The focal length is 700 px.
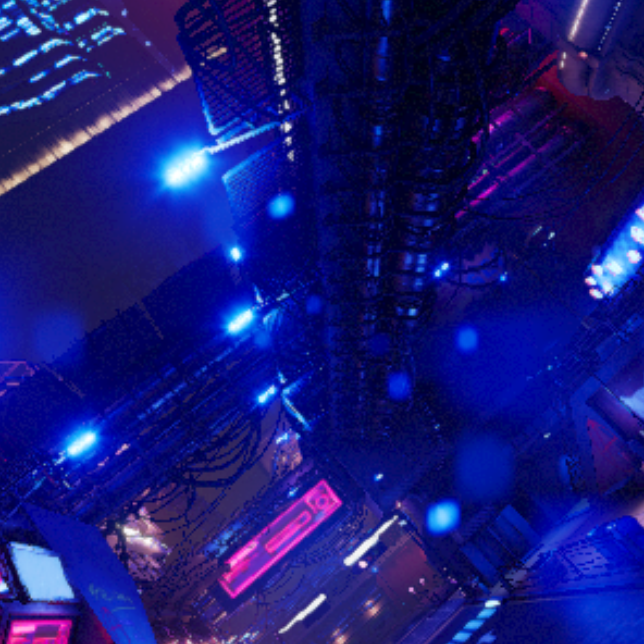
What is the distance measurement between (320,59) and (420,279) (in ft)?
33.6

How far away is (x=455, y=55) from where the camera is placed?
1314 centimetres

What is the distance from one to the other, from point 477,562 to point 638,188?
75.0 feet

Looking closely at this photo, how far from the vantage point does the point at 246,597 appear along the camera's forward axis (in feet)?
192

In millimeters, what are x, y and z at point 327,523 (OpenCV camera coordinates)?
(604, 17643, 60503)

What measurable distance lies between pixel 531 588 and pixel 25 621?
66.6 feet

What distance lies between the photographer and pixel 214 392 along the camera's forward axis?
33.2 meters

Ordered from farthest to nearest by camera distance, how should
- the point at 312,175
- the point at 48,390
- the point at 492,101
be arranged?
the point at 492,101
the point at 48,390
the point at 312,175

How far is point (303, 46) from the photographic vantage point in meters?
13.2

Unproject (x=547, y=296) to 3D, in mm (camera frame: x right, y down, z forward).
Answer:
(15092, -1642, 45828)

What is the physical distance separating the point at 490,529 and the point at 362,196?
29.1 m

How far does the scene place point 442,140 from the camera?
52.0 feet

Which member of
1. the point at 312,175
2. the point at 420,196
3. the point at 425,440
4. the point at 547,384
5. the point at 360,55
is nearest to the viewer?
the point at 360,55

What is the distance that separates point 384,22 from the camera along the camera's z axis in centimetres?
1157

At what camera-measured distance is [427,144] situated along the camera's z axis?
15.8m

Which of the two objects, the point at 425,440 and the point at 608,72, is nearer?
the point at 608,72

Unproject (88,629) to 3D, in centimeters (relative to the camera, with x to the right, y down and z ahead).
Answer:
(-679, 901, 2043)

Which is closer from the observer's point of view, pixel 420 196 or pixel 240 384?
pixel 420 196

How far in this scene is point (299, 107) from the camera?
49.6 feet

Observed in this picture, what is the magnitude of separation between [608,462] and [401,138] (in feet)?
65.3

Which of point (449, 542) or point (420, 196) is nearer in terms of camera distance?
point (420, 196)

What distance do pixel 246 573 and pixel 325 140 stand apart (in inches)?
1984

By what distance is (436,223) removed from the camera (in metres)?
19.3
